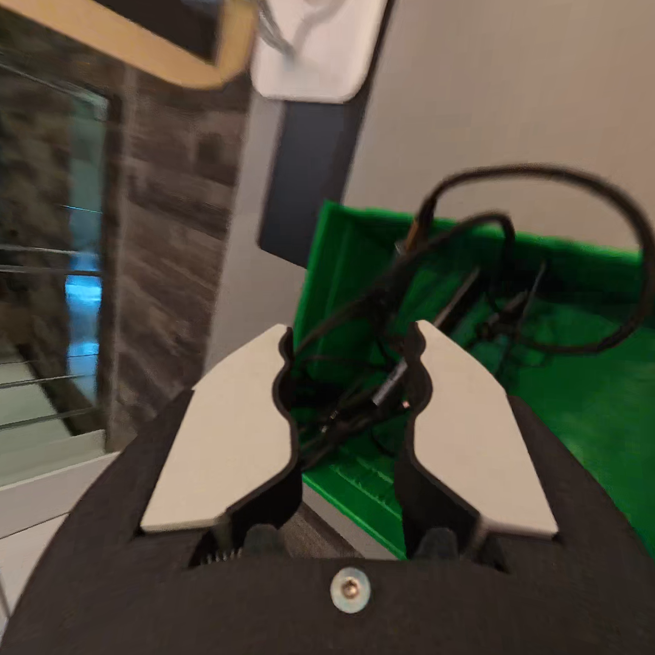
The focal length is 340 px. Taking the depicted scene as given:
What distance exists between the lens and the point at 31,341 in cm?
430.7

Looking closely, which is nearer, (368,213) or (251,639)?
(251,639)

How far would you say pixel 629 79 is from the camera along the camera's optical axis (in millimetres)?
211

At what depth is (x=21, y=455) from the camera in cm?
264.3

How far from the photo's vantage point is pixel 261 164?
0.44 m

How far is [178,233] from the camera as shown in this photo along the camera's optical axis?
199.5 cm

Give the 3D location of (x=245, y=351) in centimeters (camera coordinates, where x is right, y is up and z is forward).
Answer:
(-2.5, -0.8, 11.0)

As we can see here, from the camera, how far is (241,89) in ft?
5.17

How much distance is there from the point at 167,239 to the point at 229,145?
715 millimetres

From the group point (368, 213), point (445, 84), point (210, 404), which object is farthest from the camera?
point (445, 84)

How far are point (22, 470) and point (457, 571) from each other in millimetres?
3584

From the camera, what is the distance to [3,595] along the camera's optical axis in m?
2.12

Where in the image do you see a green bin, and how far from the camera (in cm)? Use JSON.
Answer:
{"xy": [653, 405], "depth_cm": 20.3}

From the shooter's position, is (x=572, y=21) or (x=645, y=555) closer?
(x=645, y=555)

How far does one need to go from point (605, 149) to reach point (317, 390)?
26.4cm

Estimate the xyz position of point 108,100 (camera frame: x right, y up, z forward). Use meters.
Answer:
(-1.384, 1.437, 2.434)

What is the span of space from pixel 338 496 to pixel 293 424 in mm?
201

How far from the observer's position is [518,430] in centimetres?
7.6
